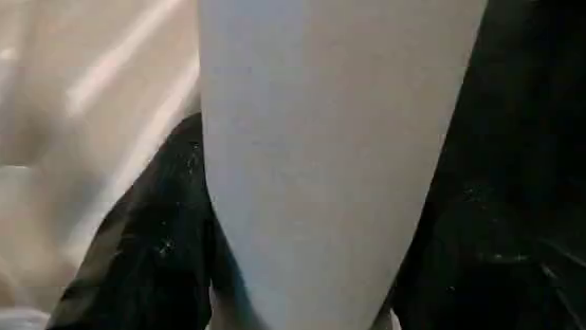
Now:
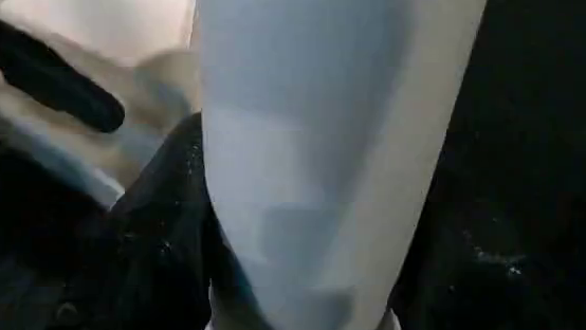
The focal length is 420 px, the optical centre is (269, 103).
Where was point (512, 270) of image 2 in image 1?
on the gripper
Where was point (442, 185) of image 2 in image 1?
on the gripper
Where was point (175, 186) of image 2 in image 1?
on the gripper
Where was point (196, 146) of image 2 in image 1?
on the gripper
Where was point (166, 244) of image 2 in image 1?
on the gripper
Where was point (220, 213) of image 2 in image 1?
moved
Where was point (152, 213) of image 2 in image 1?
on the gripper
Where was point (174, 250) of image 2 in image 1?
on the gripper
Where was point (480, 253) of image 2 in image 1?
on the gripper
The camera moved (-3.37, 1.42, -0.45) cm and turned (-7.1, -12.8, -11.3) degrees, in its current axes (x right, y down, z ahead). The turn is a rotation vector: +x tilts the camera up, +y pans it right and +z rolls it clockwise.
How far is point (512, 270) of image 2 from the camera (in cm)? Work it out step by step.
Same point in image 1: it moves with the camera, so can't triangulate
Depth ≈ 5.5 cm
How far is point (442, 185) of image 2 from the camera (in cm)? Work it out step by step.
Same point in image 1: it moves with the camera, so can't triangulate
Depth ≈ 7.0 cm
